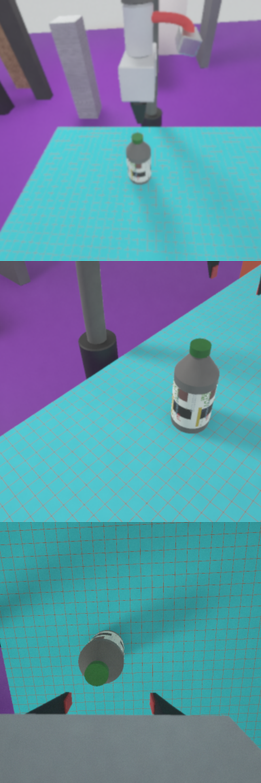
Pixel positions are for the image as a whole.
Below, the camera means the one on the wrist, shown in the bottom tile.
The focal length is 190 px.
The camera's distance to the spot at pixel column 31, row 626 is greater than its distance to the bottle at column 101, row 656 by 5.0 in.
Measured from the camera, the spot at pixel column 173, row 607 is 14.9 in away.
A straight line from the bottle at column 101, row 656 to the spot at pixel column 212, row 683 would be 11.2 in long.
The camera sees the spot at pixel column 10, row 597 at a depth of 14.3 in.
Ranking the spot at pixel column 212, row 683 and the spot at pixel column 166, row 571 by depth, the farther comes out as the spot at pixel column 212, row 683.
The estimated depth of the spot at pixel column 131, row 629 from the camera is 15.2 in.
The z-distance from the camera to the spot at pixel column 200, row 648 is 15.8 in.
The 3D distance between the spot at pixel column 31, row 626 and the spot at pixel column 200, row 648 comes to 13.8 in.
